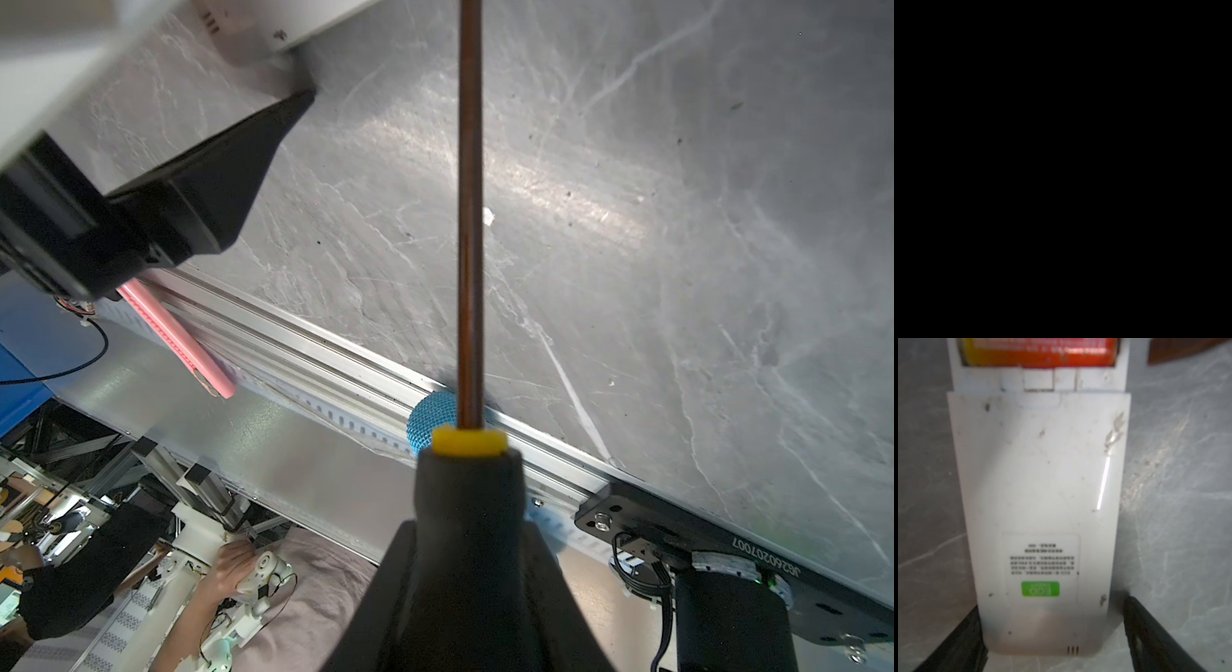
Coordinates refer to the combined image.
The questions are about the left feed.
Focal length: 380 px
Query: whats closer to the camera point (673, 562) or point (140, 194)
Result: point (140, 194)
Query: How far does point (277, 74) lie from the point of view of this shot? Measure in inches. Leave out the unit.
Result: 6.0
Query: Say how far point (188, 119) is from point (372, 417). Measure in inches. Leave out the unit.
Result: 8.5
Query: Tell me how far it is between point (825, 549) and point (140, 194). Measure in inches. Leave out the unit.
Result: 14.0
Query: Give me the depth of point (188, 119). Measure in inches. Leave out the unit.
Result: 7.2
Query: Which is further into the scene, point (825, 549) or point (372, 417)?
Result: point (372, 417)
